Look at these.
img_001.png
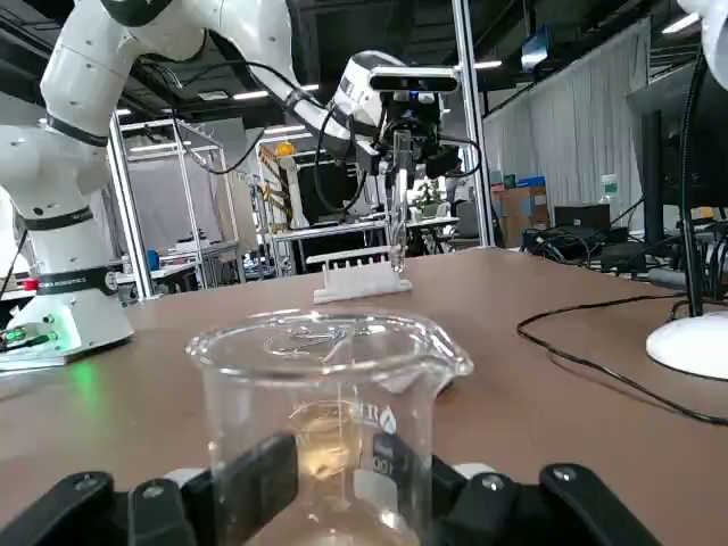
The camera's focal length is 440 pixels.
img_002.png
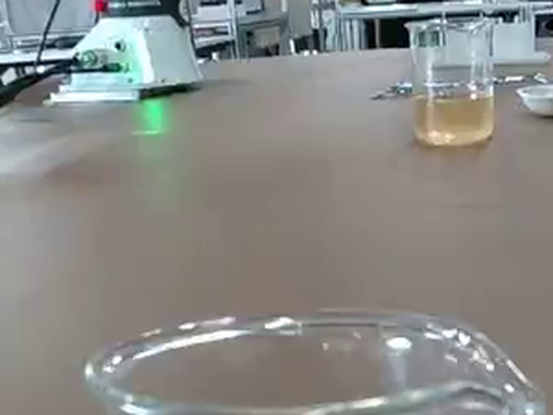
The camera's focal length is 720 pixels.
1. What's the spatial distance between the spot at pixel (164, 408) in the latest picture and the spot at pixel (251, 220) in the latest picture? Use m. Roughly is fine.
0.32 metres.
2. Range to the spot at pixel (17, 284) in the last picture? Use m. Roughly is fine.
0.38 metres.
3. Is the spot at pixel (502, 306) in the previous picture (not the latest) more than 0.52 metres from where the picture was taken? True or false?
True.
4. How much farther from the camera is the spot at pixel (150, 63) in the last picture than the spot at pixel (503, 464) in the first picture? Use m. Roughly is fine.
0.81 metres.
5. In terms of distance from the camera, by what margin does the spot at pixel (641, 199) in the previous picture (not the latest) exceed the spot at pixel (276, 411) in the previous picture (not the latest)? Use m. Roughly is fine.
0.98 metres.
